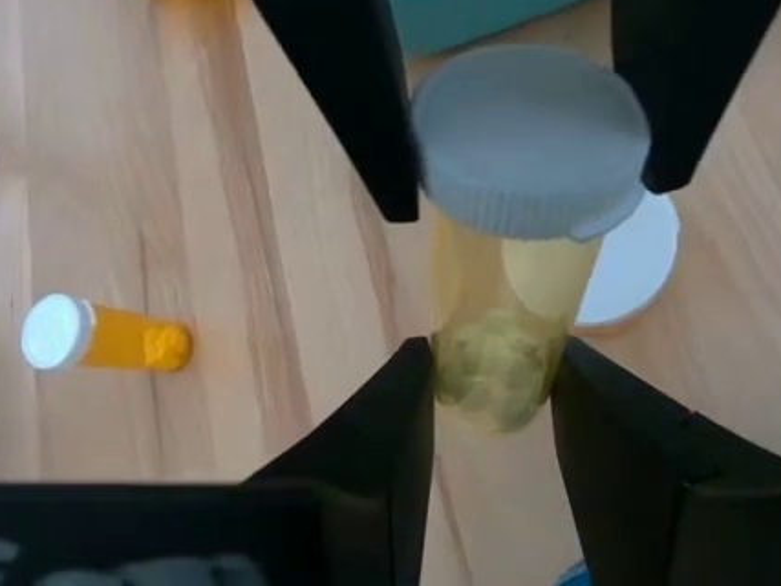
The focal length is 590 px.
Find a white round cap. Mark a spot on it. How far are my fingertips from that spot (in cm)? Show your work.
Where the fingertips would meet: at (488, 360), depth ~ 10.9 cm
White round cap: at (59, 319), depth ~ 20.4 cm
Ahead = object depth - fingertip depth = 20.4 - 10.9 = 9.5 cm
Right of the fingertips ~ -13.9 cm
Down from the fingertips ~ 0.2 cm
Straight-line distance = sqrt(ahead**2 + right**2 + down**2) = sqrt(9.5**2 + (-13.9)**2 + 0.2**2) = 16.8 cm
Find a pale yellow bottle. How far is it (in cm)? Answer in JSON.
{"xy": [527, 118], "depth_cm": 6.2}
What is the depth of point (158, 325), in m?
0.25
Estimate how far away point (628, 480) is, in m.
0.07
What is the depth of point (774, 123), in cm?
20.4
